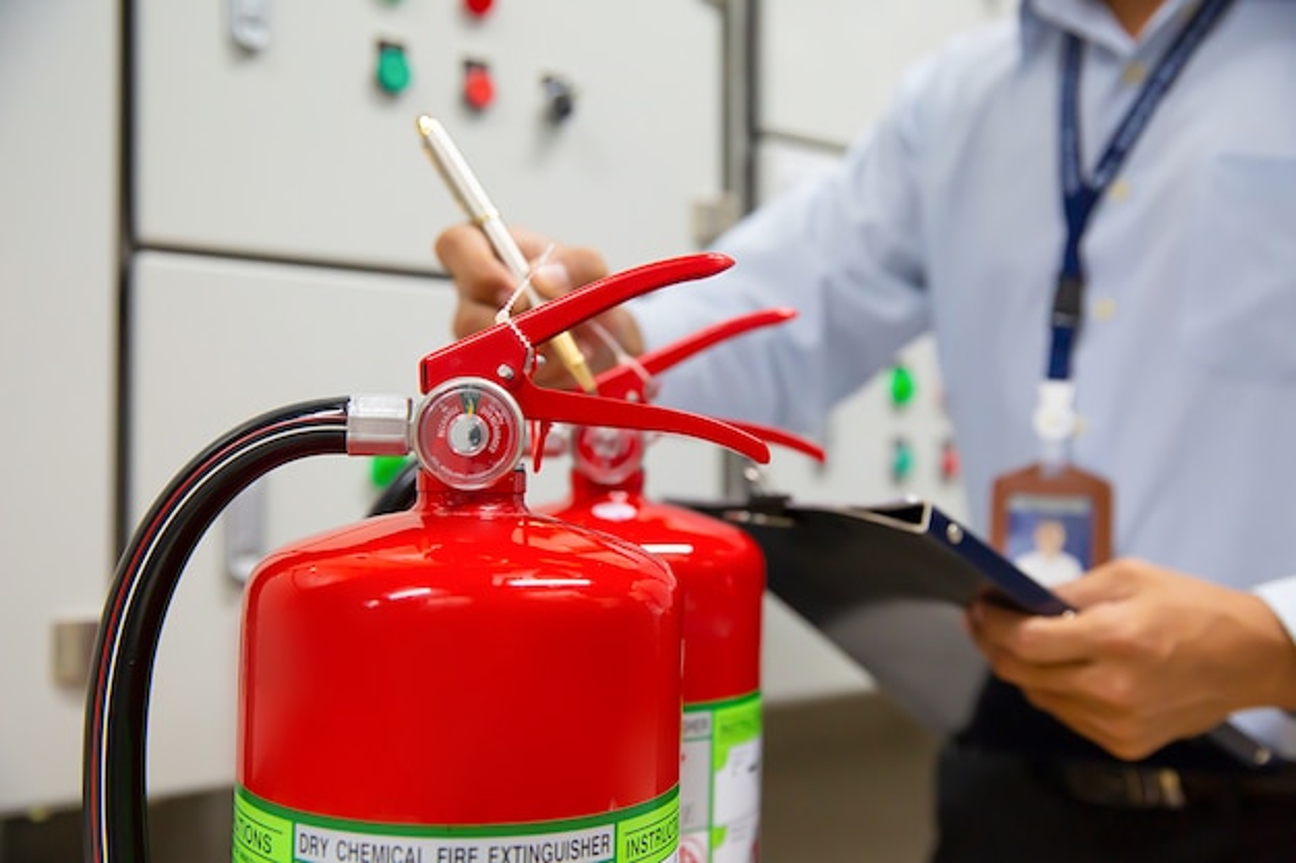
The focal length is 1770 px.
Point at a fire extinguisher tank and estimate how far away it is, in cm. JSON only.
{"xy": [462, 667], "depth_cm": 55.7}
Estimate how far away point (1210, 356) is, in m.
1.01
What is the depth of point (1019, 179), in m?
1.10
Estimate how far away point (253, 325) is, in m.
0.99
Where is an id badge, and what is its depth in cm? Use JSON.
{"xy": [1052, 522], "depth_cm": 101.4}
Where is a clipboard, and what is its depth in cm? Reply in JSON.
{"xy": [916, 586], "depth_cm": 80.9}
